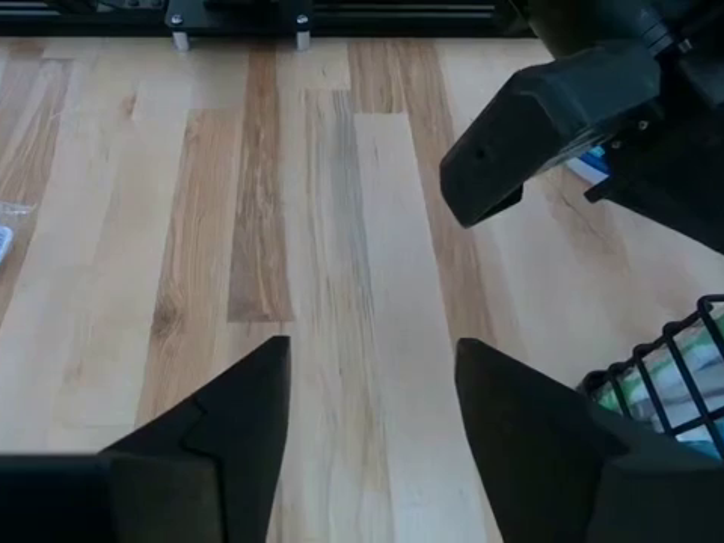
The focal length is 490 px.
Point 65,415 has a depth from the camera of 24.6 centimeters.
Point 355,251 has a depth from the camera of 32.0 centimeters.
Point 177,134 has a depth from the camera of 36.4 centimeters.
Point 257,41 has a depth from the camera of 43.6 centimeters.
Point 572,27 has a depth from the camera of 15.6 centimeters.
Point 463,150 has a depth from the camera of 13.3 centimeters.
